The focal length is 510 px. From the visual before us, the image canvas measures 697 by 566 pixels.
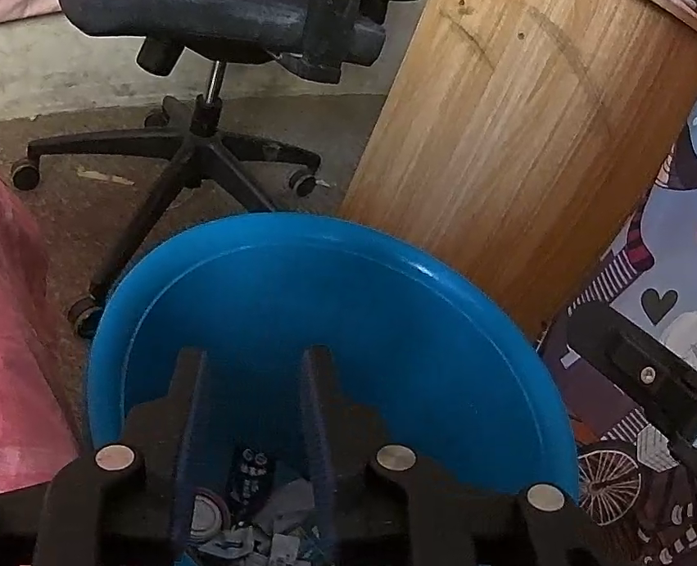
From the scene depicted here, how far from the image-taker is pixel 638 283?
0.30 metres

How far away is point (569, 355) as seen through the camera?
346 mm

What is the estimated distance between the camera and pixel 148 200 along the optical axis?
29.12 inches

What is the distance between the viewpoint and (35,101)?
0.95 meters

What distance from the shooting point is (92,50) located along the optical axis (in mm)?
955

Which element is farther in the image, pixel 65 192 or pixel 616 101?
pixel 65 192

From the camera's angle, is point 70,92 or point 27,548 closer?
point 27,548

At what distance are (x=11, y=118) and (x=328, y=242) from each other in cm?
103.9

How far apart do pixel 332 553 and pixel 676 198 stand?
312 mm

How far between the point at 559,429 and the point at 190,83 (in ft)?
4.04

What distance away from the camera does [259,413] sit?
430mm

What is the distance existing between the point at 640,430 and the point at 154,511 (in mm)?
383

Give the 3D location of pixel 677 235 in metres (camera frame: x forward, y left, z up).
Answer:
(0.279, -0.220, 0.024)

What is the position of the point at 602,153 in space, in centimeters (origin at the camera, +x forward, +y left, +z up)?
(50.0, -29.2, 13.4)

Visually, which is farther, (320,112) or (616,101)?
(320,112)

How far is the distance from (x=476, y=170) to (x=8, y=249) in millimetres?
535

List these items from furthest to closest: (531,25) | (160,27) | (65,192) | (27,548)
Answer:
(65,192) → (531,25) → (160,27) → (27,548)

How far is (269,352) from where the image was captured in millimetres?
363

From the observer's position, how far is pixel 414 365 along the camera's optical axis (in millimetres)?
354

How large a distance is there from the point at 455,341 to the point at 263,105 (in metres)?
1.21

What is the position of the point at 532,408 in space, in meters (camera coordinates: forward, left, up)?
(0.290, -0.116, -0.078)

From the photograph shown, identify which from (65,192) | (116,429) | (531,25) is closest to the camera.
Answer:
(116,429)

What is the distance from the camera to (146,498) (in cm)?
7.0
